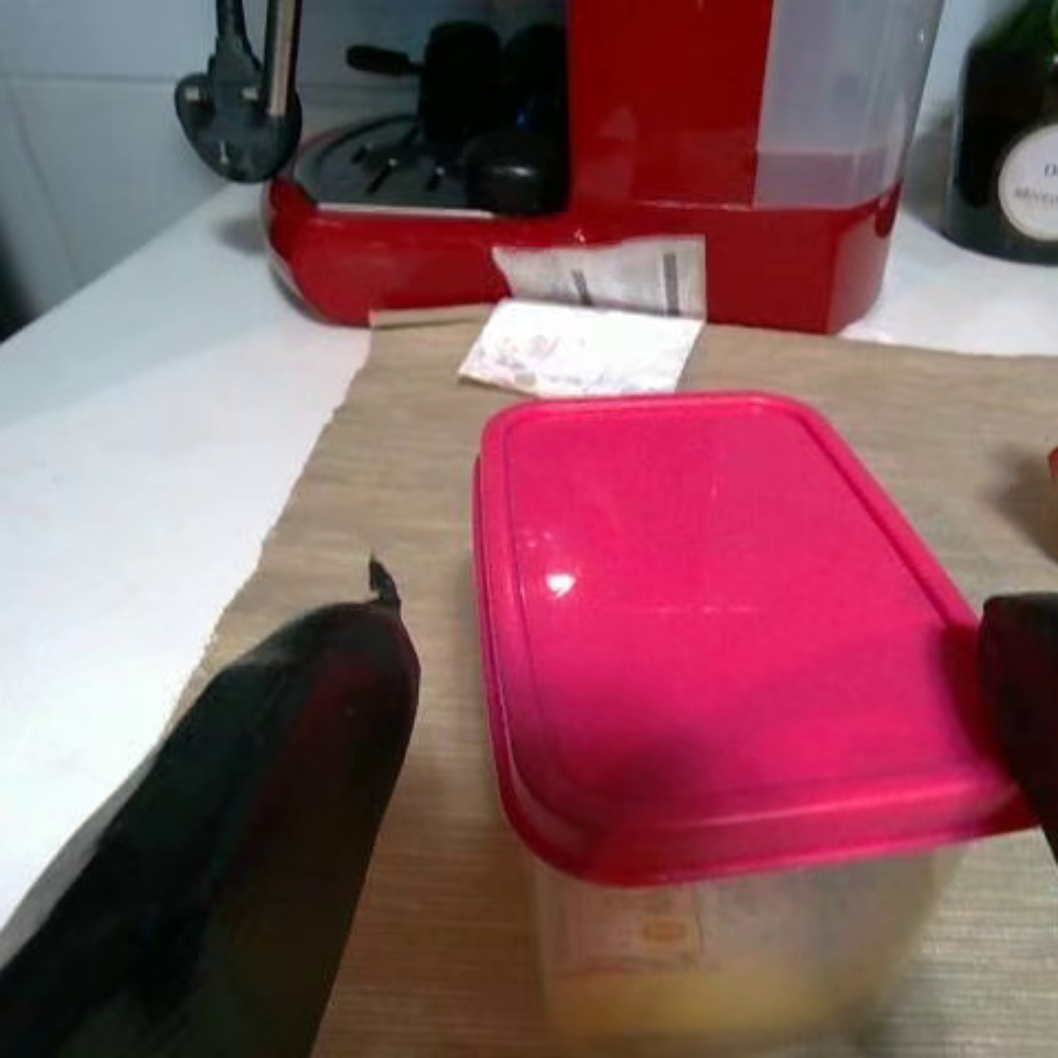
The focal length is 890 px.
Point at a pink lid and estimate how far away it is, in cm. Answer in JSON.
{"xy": [732, 684], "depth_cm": 10.6}
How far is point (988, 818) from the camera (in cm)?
9.3
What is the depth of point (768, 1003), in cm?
13.0
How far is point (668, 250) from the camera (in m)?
0.322
